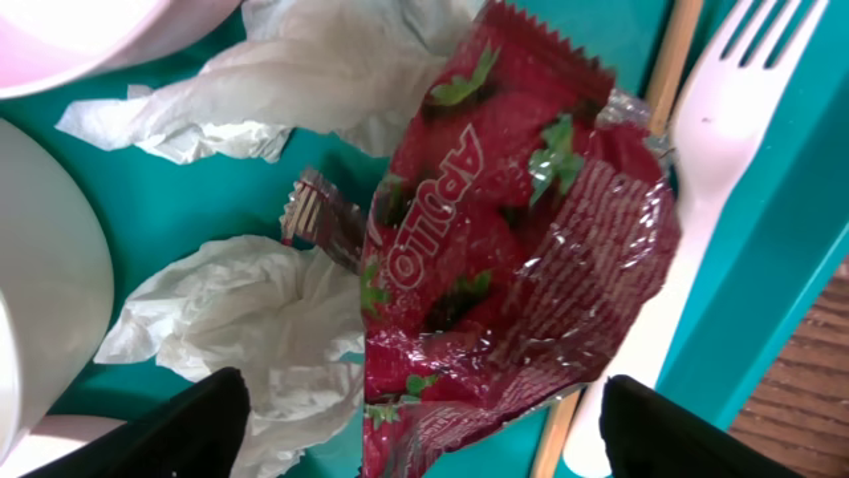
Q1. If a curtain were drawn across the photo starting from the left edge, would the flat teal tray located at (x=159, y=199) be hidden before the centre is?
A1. yes

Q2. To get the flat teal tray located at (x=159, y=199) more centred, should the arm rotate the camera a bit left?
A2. yes

